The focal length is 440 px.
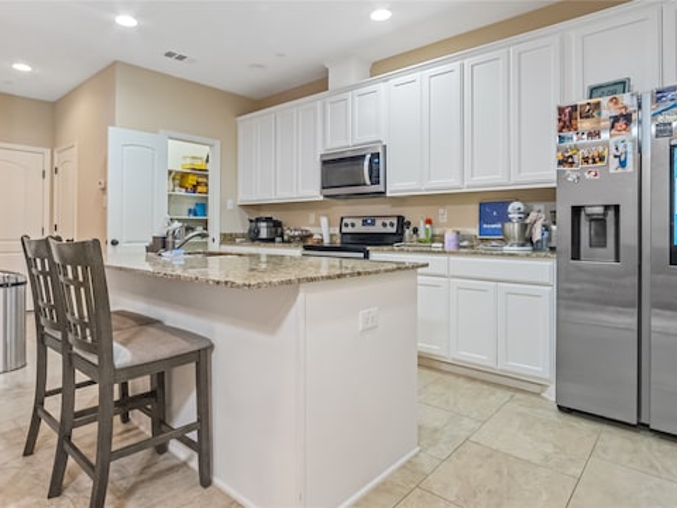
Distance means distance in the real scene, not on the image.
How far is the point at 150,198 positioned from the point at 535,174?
3542 millimetres

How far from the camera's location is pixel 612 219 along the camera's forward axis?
247 cm

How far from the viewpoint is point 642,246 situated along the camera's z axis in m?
2.36

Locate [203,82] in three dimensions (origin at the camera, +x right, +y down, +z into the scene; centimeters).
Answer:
(-156, -197, 498)

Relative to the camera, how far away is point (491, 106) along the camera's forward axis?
11.0 ft

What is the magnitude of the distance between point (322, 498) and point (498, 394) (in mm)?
1764

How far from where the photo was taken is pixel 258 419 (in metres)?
1.64

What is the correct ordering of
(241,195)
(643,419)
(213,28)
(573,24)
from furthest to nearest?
(241,195), (213,28), (573,24), (643,419)

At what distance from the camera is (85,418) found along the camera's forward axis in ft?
6.04

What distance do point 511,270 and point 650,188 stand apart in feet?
3.07

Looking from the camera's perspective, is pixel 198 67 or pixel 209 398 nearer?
pixel 209 398

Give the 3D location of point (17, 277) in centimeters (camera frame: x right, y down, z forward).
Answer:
(-257, 19, 342)

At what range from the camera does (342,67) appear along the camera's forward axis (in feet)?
14.2

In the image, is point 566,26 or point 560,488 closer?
point 560,488

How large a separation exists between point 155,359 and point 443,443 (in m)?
1.48

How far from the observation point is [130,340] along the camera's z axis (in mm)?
1729

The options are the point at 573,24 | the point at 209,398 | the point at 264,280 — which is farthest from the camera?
the point at 573,24

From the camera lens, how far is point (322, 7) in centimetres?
332

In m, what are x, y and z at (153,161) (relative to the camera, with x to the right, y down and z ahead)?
(-1.89, -0.94, 4.39)

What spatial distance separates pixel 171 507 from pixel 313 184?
3423 mm

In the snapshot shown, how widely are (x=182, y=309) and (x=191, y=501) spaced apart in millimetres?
792

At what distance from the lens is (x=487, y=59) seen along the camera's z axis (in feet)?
11.0

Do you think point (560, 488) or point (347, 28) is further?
point (347, 28)
